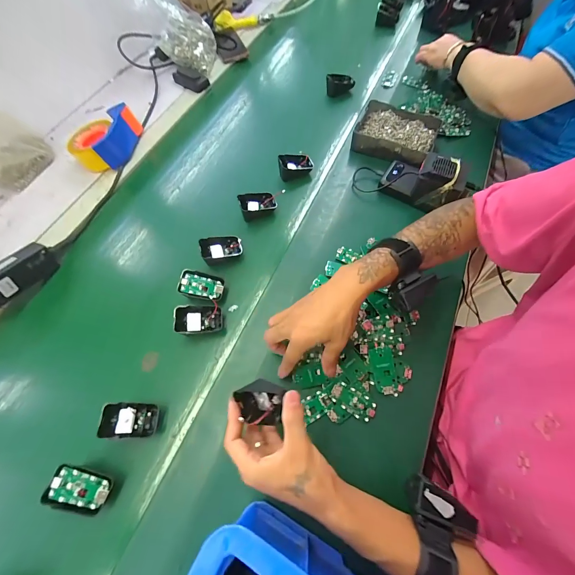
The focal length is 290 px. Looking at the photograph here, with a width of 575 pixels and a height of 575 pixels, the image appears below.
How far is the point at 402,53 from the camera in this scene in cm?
76.8

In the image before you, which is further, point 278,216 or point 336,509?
point 278,216

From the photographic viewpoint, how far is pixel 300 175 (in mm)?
586

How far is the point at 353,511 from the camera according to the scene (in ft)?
0.929

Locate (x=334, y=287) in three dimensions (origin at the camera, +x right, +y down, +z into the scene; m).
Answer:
(0.058, 0.000, 0.350)

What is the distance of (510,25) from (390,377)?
3.232 ft

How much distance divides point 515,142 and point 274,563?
888 millimetres

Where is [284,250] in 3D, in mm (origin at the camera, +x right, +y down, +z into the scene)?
(-5, -77, 592)

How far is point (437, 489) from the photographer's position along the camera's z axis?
30.4cm

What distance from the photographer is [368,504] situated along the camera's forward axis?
30.3 centimetres

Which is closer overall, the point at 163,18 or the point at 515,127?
the point at 515,127

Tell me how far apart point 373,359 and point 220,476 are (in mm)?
265

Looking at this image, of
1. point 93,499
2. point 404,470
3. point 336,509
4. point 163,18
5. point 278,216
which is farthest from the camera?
point 163,18

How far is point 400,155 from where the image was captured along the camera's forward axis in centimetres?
57.1

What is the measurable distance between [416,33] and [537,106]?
0.466 metres

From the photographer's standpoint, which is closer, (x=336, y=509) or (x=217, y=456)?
(x=336, y=509)

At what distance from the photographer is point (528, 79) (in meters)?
0.509

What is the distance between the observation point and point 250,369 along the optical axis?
447 millimetres

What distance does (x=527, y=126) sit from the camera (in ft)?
2.036

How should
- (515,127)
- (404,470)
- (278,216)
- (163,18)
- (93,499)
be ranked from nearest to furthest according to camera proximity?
1. (93,499)
2. (404,470)
3. (278,216)
4. (515,127)
5. (163,18)

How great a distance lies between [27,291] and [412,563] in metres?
0.660

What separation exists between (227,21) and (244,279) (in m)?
0.870

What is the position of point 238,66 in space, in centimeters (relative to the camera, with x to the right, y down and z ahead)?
(-14.1, -65.2, 84.0)
